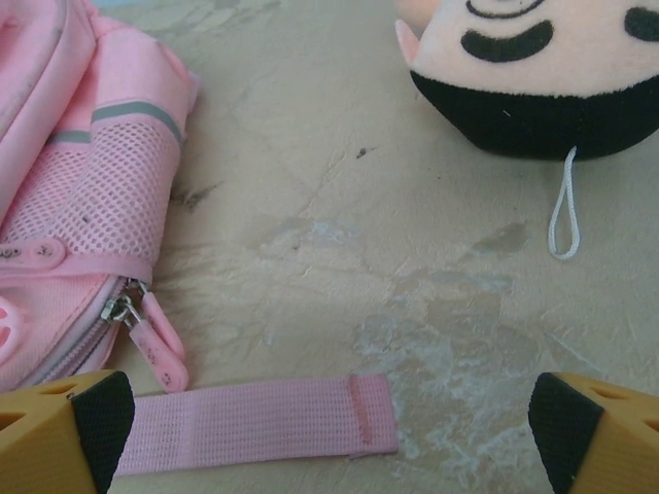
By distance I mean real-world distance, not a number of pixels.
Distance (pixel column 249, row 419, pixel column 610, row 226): 17 centimeters.
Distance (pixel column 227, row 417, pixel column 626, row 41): 19 centimeters.
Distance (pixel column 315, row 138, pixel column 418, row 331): 13 centimeters.
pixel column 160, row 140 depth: 20 centimeters.
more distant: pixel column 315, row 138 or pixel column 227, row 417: Pixel column 315, row 138.
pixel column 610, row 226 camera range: 17 centimeters.
